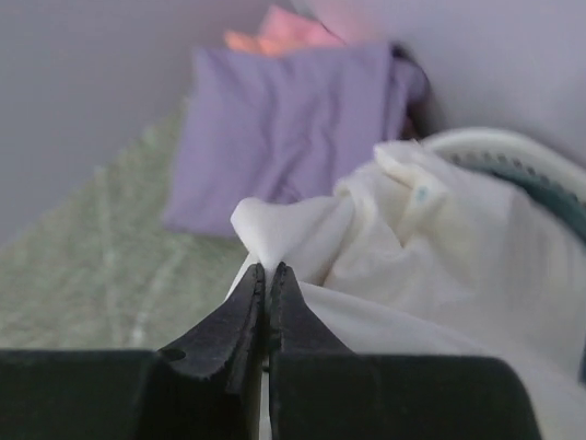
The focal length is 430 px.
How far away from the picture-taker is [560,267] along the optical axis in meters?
0.27

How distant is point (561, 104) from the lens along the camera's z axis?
0.29m

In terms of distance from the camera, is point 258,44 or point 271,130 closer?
point 271,130

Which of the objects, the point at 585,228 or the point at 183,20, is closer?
the point at 585,228

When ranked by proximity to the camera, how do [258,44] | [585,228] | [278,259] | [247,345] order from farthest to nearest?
[258,44], [585,228], [278,259], [247,345]

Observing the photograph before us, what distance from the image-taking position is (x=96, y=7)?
484 mm

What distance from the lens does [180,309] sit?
0.47 metres

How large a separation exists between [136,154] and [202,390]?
0.61 meters

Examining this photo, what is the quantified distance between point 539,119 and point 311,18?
1.200ft

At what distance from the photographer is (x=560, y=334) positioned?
25.6 cm

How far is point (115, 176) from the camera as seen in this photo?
59.9 cm

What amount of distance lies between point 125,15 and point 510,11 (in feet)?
1.40

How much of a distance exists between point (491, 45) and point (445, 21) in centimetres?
4.6

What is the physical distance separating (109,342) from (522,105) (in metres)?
0.47

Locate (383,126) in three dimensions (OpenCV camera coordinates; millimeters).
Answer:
(80, -83, 383)

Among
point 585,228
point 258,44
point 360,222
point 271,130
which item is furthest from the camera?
point 258,44

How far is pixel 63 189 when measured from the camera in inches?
24.33

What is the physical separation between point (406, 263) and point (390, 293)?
16 millimetres

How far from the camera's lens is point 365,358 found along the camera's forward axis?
3.3 cm

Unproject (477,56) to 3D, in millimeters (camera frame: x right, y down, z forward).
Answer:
(141, -125, 328)

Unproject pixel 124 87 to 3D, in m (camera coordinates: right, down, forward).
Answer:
(-0.225, -0.176, 0.565)

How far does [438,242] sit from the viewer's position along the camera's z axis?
21.3 centimetres

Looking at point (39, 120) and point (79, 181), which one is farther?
point (79, 181)
